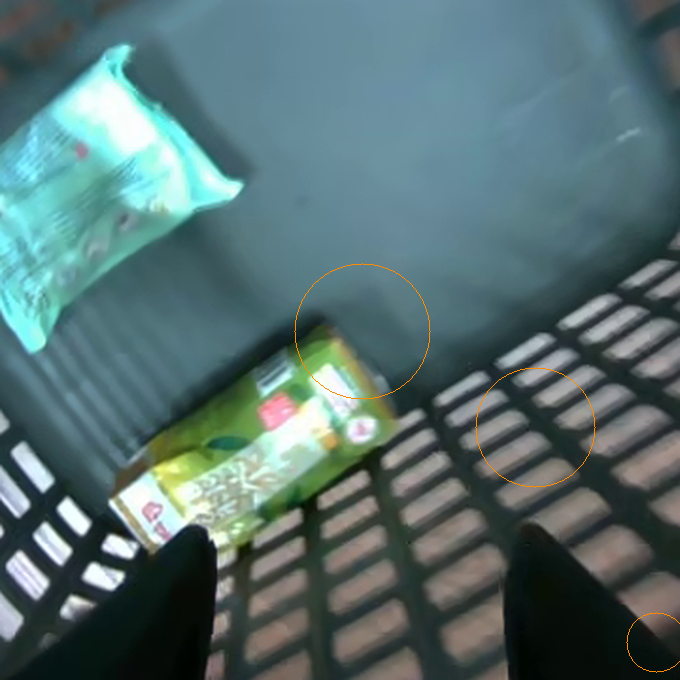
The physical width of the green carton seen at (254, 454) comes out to 6 cm.
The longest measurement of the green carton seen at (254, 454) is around 13 cm.
